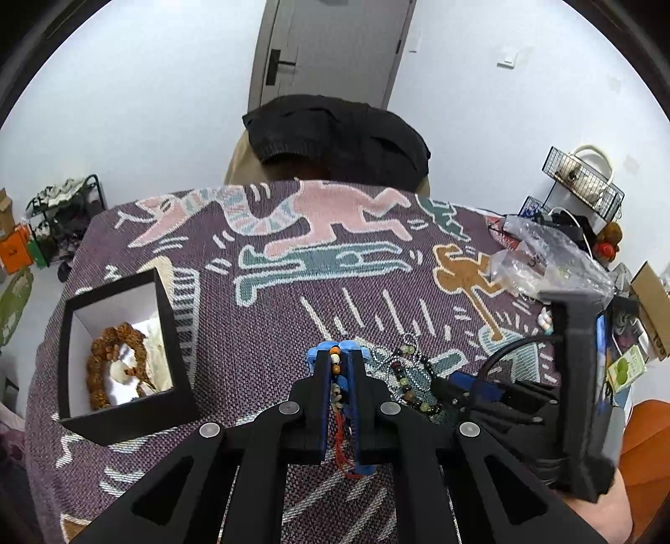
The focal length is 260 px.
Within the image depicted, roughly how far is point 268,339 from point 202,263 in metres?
0.132

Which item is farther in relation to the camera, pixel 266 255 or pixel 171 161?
pixel 171 161

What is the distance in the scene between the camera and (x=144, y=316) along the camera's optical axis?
191 millimetres

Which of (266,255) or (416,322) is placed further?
(266,255)

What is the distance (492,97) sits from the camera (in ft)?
2.328

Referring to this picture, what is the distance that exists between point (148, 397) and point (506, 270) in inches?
17.86

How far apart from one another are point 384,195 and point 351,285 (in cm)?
21.9

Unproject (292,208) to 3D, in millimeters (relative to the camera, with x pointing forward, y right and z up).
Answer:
(373, -68, 125)

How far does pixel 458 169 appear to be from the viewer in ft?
3.332

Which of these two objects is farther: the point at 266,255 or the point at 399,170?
the point at 399,170

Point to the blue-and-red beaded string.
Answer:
(335, 364)

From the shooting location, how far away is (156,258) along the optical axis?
26.2 centimetres

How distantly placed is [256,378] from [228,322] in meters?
0.065

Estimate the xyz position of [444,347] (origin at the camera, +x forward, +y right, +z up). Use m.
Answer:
(0.255, 0.115, -0.061)

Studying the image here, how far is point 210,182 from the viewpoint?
1.415 meters

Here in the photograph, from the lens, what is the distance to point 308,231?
0.353m

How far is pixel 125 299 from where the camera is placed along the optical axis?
172 millimetres

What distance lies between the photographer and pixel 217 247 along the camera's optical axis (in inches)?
11.70
